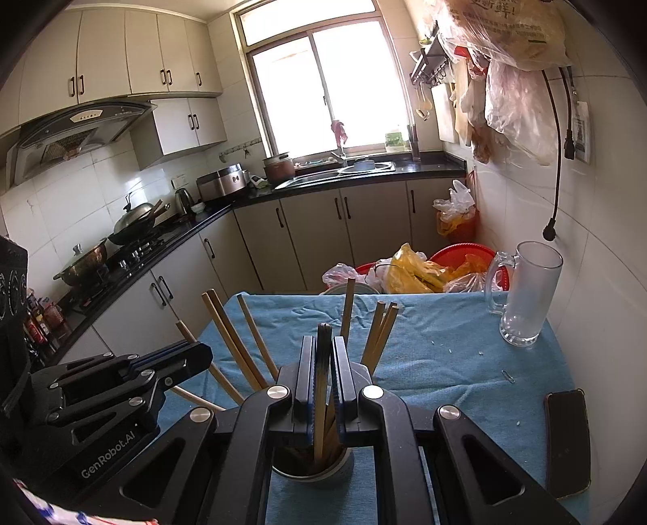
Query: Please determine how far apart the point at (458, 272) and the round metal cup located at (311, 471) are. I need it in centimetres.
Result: 76.7 cm.
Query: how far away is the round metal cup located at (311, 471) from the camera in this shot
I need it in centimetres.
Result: 16.6 cm.
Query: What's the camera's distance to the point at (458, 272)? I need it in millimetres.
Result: 740 mm.
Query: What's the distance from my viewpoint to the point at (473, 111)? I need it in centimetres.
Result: 52.6 cm.
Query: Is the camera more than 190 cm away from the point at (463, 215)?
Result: No.
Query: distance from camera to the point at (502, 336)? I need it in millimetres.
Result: 320 mm.
